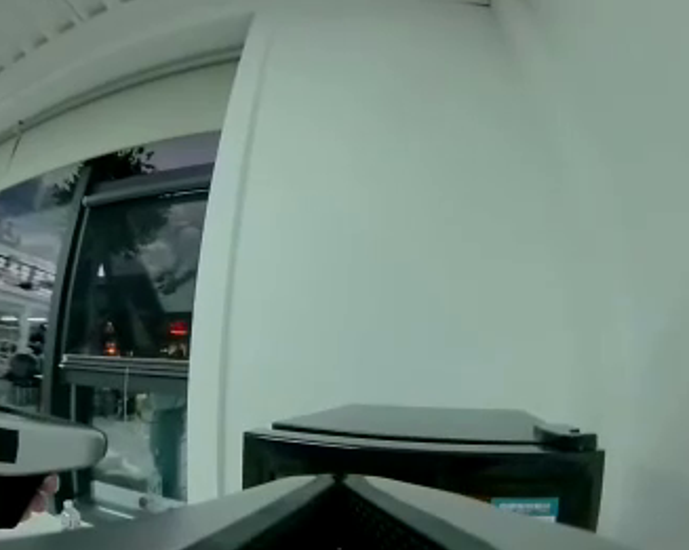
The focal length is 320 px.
Let me know the depth of point <253, 211>. I need it in meters. Roughly is fine. ~0.91m
Give me the range from the camera to point <289, 138>. I need it in meters. Roughly is fine. ~0.98m
How far is point <458, 180> located from point <289, 138> in meters? Roughly is fine. ~0.52m
